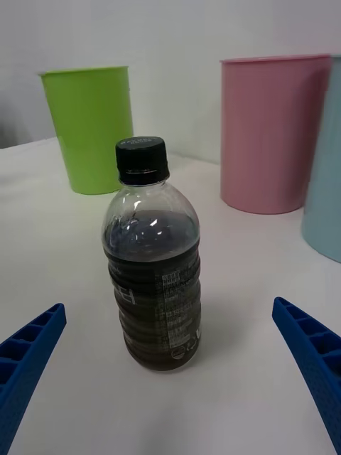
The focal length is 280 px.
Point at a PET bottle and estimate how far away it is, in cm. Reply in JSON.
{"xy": [153, 263], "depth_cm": 17.3}
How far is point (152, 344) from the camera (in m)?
0.214
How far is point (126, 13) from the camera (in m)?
0.675
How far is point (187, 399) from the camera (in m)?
0.213
